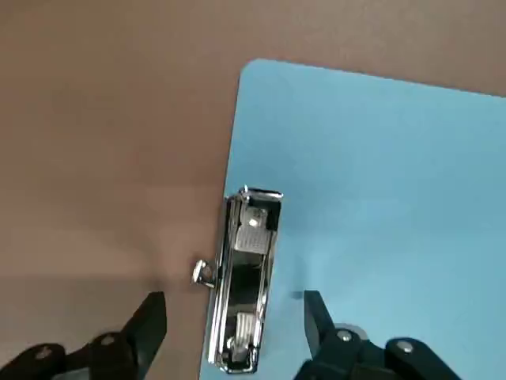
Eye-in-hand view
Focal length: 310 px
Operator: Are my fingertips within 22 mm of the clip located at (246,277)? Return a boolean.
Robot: true
